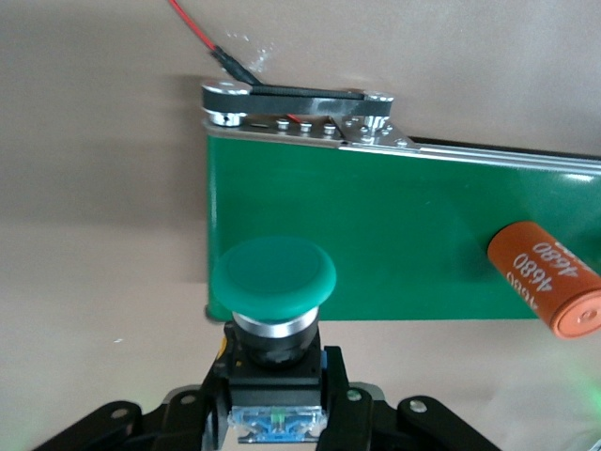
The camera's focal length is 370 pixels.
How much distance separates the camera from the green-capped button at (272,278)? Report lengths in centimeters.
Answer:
Roughly 11.1 cm from the viewpoint.
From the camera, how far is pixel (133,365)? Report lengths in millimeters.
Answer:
Close to 402 mm.
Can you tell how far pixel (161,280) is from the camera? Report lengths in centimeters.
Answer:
Its depth is about 34.4 cm.
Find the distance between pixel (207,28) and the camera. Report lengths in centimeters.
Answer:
It's about 23.8 cm away.
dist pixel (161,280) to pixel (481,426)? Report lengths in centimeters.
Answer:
Straight line: 57.3 cm.
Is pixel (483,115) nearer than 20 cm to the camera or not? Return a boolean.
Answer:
False
